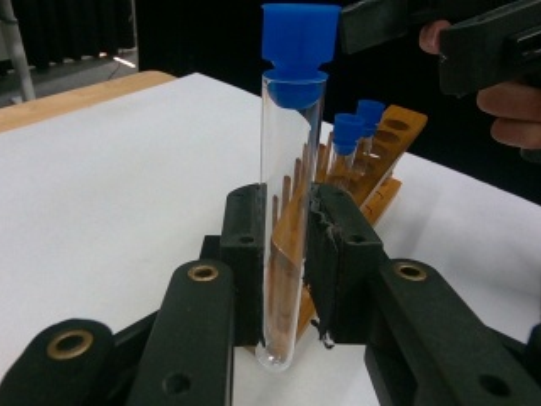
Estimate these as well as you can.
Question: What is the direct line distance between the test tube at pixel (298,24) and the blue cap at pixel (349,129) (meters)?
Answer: 0.148 m

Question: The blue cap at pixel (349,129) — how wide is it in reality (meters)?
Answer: 0.016 m

